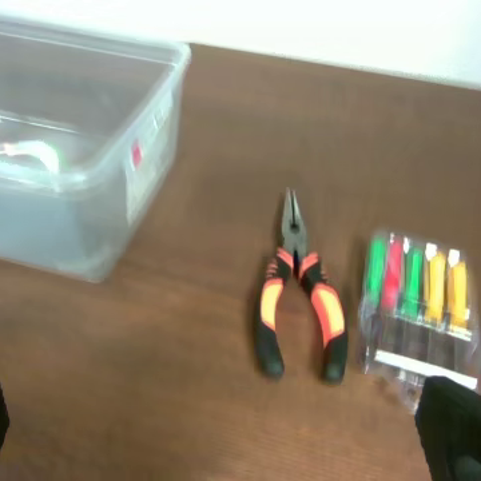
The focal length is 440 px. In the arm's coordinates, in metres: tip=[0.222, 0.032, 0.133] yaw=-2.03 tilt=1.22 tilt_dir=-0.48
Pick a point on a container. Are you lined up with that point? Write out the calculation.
Container: pixel (420, 329)
Spot straight below the gripper: below the image
Error right in the image ≈ 0.142 m
Error up in the image ≈ 0.112 m
Image right, in the arm's axes = (cos(yaw), sin(yaw)) = (cos(-2.03), sin(-2.03)) = (-0.443, -0.896)
Image up, in the arm's axes = (-sin(yaw), cos(yaw)) = (0.896, -0.443)
Move = error right · image right + error up · image up = 0.142 · (-0.443, -0.896) + 0.112 · (0.896, -0.443) = (0.037, -0.177) m
Target = tip + move = (0.222, 0.032) + (0.037, -0.177) = (0.259, -0.145) m
Length of the move = √(0.037² + (-0.177)²) = 0.181 m
Lined up (within 0.02 m)? 0.181 ≥ 0.02, so no
